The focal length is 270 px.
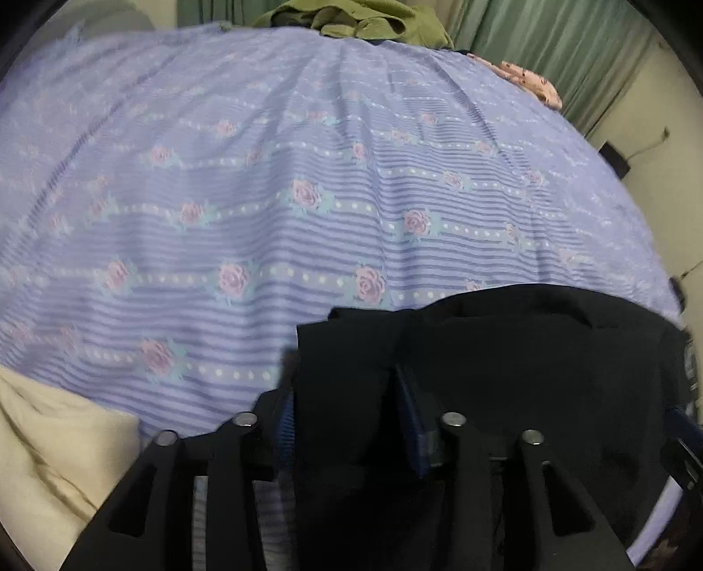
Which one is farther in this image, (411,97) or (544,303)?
(411,97)

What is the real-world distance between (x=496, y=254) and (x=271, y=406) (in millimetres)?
170

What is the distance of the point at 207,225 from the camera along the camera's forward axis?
145 millimetres

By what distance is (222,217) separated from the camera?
14.8 cm

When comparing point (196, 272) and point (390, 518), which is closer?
point (390, 518)

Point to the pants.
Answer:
(505, 345)

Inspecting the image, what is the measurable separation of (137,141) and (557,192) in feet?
1.51

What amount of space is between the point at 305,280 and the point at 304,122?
15.0 centimetres

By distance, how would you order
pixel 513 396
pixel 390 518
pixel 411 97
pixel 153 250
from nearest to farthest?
1. pixel 390 518
2. pixel 513 396
3. pixel 153 250
4. pixel 411 97

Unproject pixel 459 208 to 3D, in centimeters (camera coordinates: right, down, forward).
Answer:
(8.0, -5.8, 18.6)

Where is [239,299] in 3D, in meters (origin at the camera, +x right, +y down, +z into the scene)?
(-0.056, 0.006, 0.129)

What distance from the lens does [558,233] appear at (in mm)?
206

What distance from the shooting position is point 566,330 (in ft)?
0.45

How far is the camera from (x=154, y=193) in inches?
5.89

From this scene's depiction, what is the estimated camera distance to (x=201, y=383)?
11.0cm

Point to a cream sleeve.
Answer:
[48,450]

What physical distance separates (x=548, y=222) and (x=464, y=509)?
259 mm

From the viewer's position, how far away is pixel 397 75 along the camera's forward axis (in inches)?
11.93

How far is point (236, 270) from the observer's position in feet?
0.44
